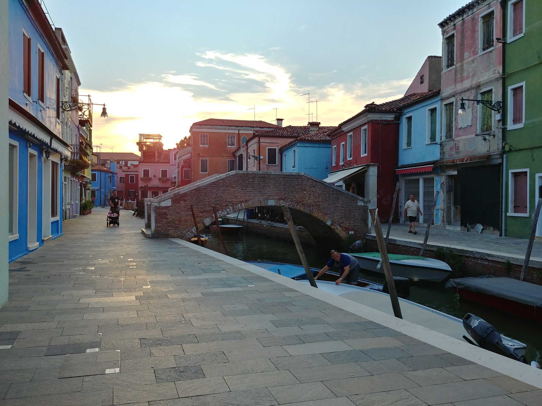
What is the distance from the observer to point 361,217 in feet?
61.8

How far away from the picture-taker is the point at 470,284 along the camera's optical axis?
376 inches

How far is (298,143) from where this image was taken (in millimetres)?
30781

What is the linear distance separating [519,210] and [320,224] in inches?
297

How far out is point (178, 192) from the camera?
53.1ft

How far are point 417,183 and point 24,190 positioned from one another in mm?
15581

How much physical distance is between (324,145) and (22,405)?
95.3 ft

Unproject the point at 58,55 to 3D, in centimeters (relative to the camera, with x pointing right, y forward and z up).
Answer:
(-618, 1352, 429)

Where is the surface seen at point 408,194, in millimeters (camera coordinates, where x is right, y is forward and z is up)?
(6184, 20984, 364)

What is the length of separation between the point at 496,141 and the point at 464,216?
3117 mm

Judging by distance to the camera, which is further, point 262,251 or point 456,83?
point 262,251

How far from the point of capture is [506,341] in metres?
5.62

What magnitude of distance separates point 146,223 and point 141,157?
54.1m

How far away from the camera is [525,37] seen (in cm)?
1386

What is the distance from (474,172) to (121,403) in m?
15.9

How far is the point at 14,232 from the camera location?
29.3ft

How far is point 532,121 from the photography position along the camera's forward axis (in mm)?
13578

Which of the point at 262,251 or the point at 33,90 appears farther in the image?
the point at 262,251

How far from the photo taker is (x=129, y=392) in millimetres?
2795

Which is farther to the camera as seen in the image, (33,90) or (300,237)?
(300,237)

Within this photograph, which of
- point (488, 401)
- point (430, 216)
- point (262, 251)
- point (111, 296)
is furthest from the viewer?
point (262, 251)

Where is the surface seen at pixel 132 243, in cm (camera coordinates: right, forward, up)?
(-381, 1279, -112)

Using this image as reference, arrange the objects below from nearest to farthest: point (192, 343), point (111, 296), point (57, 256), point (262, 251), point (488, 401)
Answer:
point (488, 401)
point (192, 343)
point (111, 296)
point (57, 256)
point (262, 251)
